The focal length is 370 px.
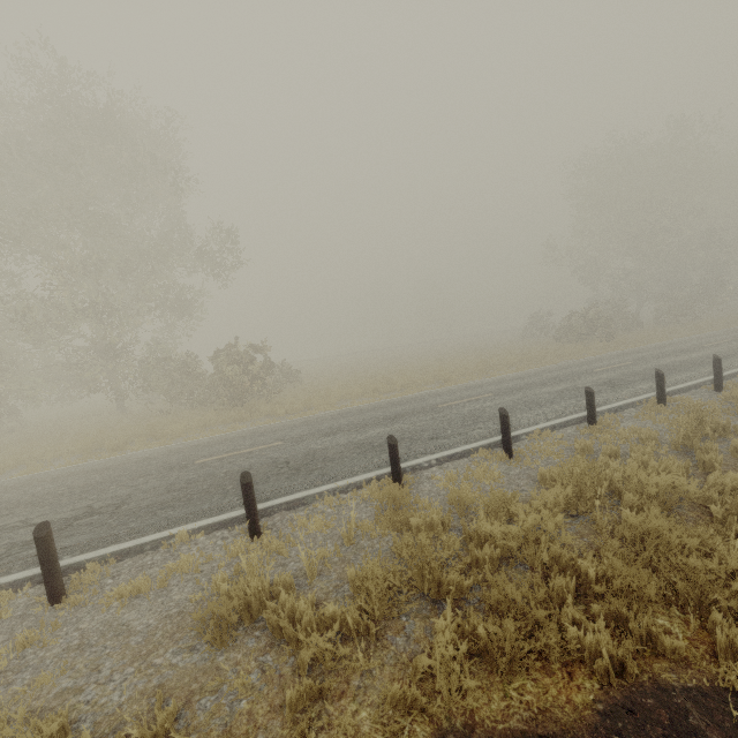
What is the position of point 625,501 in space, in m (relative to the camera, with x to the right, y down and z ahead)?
(3.56, 1.83, 5.12)

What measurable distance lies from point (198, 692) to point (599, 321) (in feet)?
98.4

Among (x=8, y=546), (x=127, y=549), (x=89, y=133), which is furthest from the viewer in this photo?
(x=89, y=133)

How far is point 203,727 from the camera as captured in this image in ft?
9.98

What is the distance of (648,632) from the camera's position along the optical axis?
11.0ft

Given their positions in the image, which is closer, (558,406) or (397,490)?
(397,490)

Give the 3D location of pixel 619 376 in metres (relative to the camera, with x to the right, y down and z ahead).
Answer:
(8.97, 0.27, 13.20)

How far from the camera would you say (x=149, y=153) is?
1872 cm

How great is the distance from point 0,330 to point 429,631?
1001 inches

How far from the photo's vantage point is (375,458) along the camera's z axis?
8.23 meters

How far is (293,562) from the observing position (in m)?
5.07

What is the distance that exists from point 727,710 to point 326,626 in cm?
329

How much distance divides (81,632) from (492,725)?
451 cm

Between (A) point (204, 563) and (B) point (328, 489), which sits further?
(B) point (328, 489)

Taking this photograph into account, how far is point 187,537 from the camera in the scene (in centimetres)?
593

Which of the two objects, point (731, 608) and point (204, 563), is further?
point (204, 563)

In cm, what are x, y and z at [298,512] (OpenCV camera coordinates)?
(-125, 253, 650)

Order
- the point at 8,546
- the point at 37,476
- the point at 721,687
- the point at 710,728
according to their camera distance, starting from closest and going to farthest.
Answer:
1. the point at 710,728
2. the point at 721,687
3. the point at 8,546
4. the point at 37,476

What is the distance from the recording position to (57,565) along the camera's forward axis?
16.0ft

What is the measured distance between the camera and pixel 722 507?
4906mm

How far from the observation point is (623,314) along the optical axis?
29938 mm

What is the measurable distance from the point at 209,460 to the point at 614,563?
8.78 meters
